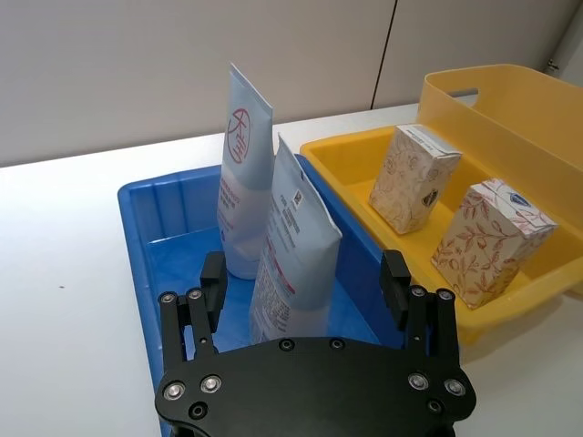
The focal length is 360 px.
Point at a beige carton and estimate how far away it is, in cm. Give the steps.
Position in the image: (420, 163)
Edge pixels: (386, 220), (433, 133)
Span in the image = sqrt((433 - 386)^2 + (220 - 133)^2) = 99 px
Actual span ≈ 10.2 cm
Depth = focal length * actual span / span in the image = 360 * 10.2 / 99 = 37.1 cm
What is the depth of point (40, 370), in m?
0.251
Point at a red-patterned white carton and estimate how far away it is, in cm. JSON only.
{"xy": [496, 229], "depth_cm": 27.9}
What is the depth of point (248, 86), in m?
0.221
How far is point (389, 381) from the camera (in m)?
0.105
